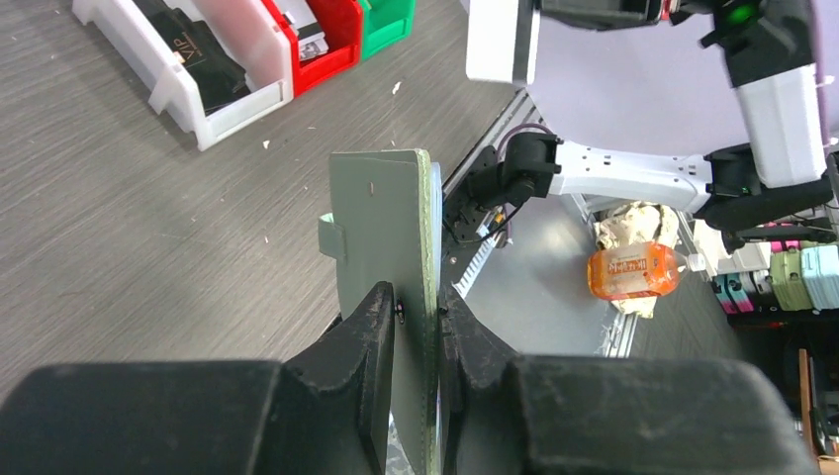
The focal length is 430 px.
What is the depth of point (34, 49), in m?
0.344
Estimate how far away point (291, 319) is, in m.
0.445
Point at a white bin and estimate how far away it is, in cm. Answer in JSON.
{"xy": [251, 39], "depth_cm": 42.6}
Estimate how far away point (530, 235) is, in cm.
77.7
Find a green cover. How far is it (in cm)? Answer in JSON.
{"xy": [785, 261], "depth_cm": 390.0}
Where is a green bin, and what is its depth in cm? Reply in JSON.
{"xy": [397, 24], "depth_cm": 57.8}
